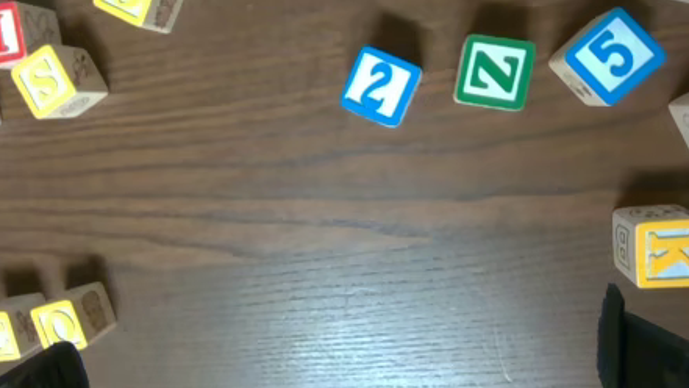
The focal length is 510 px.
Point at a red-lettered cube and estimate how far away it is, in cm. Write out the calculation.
Location: (14, 25)
Edges: (9, 1), (21, 58)
Size in pixels = √((21 − 9)² + (58 − 1)²) = 58 px
Physical size ≈ 2.9 cm
Depth = focal length × physical size / size in pixels = 510 × 2.9 / 58 = 25.5 cm
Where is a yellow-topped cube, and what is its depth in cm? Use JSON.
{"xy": [664, 252], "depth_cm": 22.1}
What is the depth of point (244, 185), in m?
0.286
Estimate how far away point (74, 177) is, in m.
0.306
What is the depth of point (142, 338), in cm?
31.5
